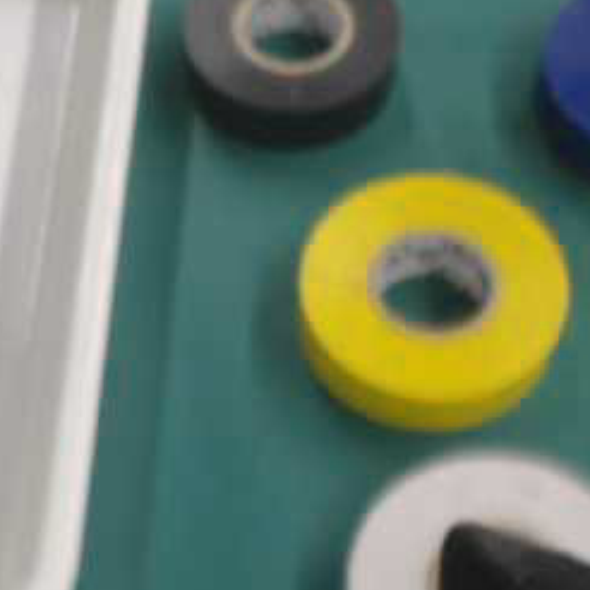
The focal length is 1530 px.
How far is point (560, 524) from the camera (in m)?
0.40
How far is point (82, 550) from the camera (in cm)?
41.7
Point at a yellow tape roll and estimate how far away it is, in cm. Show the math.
Pixel: (406, 375)
Opposite edges: (303, 302), (567, 302)
Size in pixels = 567 - 303 = 264 px
Physical size ≈ 7.3 cm
Distance from the camera = focal length * physical size / size in pixels = 1530 * 7.3 / 264 = 42.3 cm
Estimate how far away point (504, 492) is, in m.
0.40
